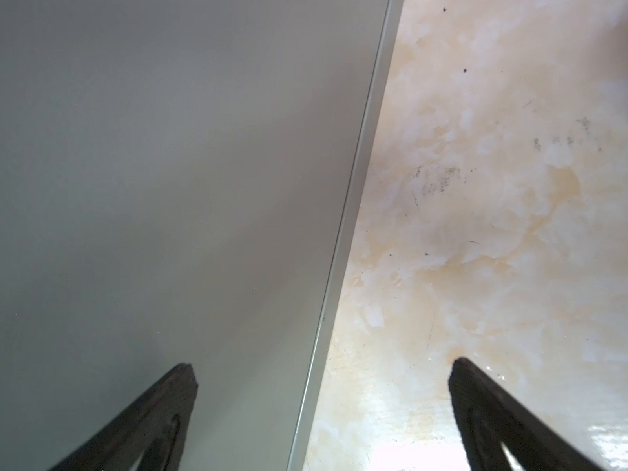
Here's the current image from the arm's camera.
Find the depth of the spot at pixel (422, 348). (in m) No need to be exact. The distance between the lens and the spot at pixel (422, 348) is 0.17m.
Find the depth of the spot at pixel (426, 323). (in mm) Seen from the camera, the spot at pixel (426, 323) lies at a depth of 175mm.
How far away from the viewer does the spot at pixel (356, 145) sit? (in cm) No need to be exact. From the lens, the spot at pixel (356, 145) is about 19cm away.
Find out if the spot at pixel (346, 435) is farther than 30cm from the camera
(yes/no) No.
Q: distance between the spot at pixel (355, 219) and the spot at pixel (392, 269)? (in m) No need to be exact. The actual distance between the spot at pixel (355, 219) and the spot at pixel (392, 269) is close to 0.04m.
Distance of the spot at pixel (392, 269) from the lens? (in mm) The camera sees the spot at pixel (392, 269) at a depth of 190mm.
